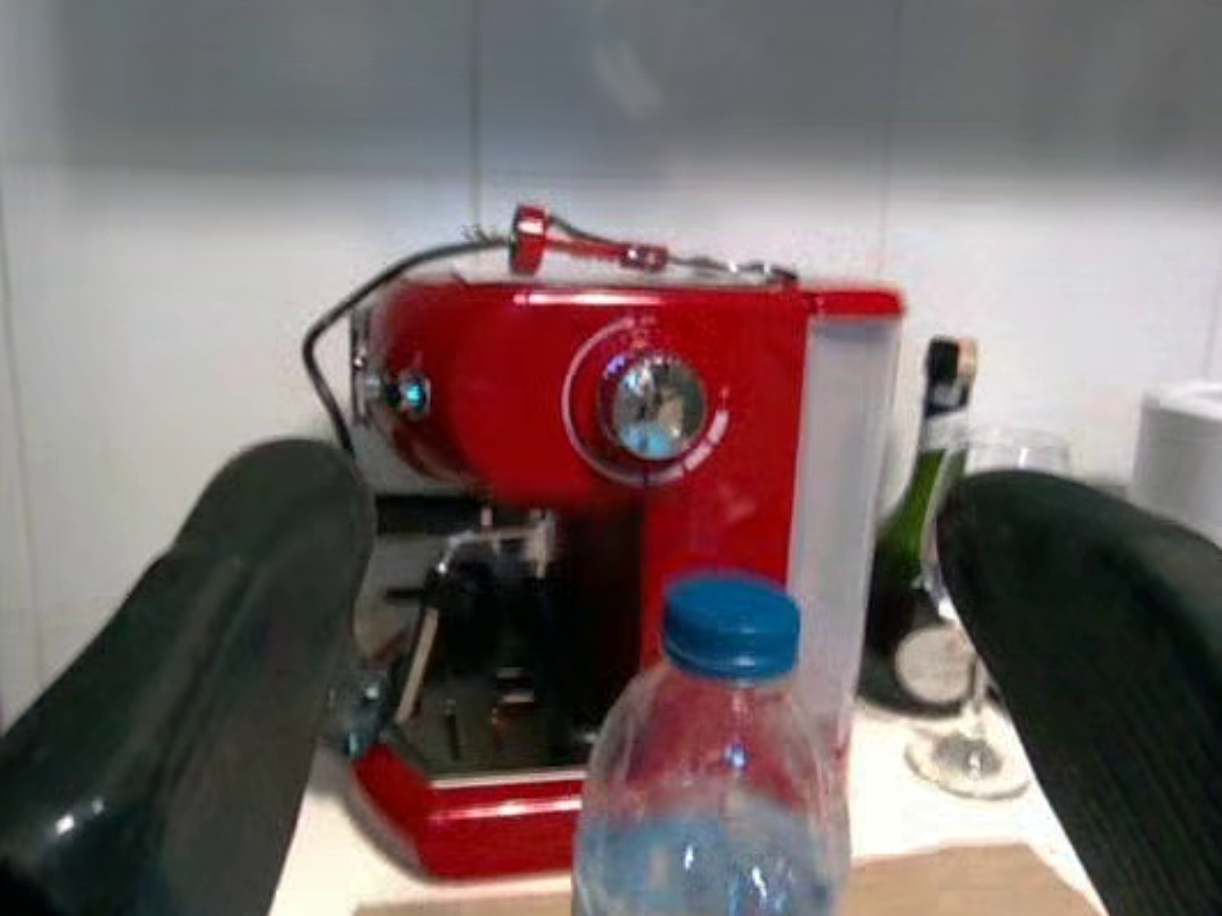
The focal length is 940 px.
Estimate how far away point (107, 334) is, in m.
0.56
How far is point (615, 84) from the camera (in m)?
0.59
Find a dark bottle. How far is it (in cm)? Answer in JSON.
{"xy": [917, 654], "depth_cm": 55.8}
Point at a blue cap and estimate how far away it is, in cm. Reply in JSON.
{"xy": [732, 624], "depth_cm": 19.0}
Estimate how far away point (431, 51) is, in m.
0.57
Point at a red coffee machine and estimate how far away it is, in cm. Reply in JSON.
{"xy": [654, 417], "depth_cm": 38.6}
